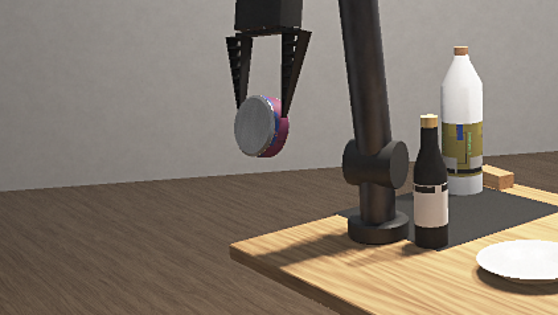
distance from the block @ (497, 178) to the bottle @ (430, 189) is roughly 41 centimetres
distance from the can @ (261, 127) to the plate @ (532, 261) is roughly 52 centimetres
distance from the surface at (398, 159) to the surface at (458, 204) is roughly 28 centimetres
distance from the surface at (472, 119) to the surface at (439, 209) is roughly 36 centimetres
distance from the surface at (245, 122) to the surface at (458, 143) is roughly 70 centimetres
